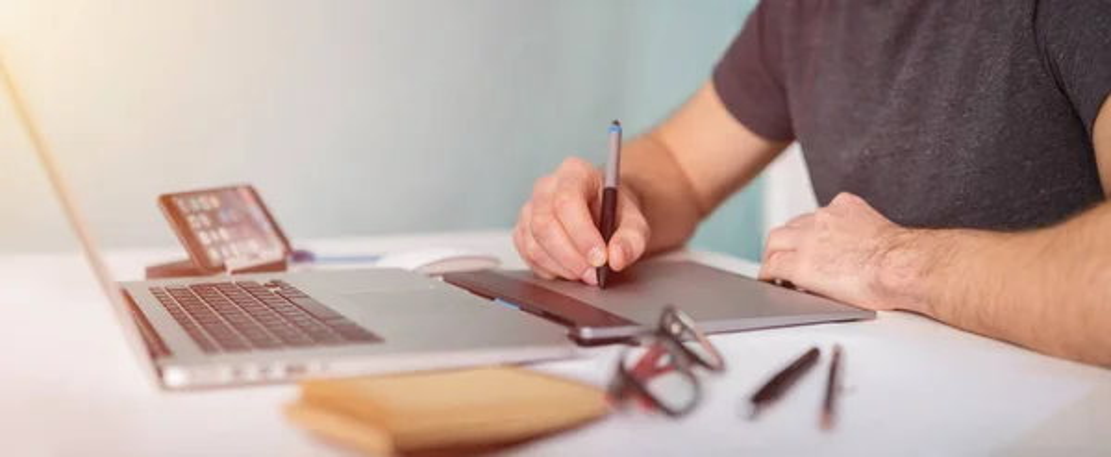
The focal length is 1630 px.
Sanity check: how long is the graphics tablet really, in centimetres? -> 37
Can you measure the graphics tablet near column 652, row 295 to the eyeglasses near column 667, row 365, in centimetres? -> 24
